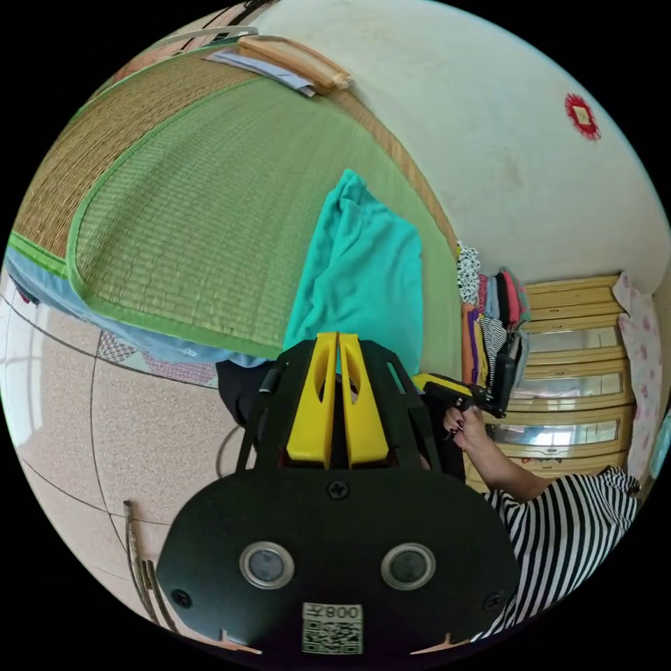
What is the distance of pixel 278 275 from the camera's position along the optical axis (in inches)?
9.17

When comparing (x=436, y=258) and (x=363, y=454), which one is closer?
(x=363, y=454)

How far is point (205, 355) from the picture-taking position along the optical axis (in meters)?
0.216

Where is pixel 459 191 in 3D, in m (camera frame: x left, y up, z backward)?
(-0.677, 0.844, -0.786)

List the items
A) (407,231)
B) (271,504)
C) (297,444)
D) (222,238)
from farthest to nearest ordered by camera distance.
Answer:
(407,231)
(222,238)
(297,444)
(271,504)

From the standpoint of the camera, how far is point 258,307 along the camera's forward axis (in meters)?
0.213

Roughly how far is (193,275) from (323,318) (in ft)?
0.529

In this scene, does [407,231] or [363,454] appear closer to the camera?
[363,454]

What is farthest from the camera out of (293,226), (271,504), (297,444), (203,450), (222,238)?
(203,450)

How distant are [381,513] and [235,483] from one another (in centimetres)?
4.3

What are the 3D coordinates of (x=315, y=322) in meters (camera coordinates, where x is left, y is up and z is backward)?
(0.029, 0.024, -0.239)

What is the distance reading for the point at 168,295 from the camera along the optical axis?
0.474 ft

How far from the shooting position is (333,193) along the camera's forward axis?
0.294m

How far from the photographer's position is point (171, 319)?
0.481 feet

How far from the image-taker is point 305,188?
270mm

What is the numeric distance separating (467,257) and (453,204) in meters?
0.338

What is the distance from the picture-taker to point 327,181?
0.305m

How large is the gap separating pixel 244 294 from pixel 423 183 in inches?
41.79

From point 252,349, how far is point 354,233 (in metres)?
0.233

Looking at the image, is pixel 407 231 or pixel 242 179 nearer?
pixel 242 179

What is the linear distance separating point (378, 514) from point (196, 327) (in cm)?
20.5

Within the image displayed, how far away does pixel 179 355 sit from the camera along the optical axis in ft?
0.698

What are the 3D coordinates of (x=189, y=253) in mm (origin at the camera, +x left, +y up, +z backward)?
(157, 93, -158)
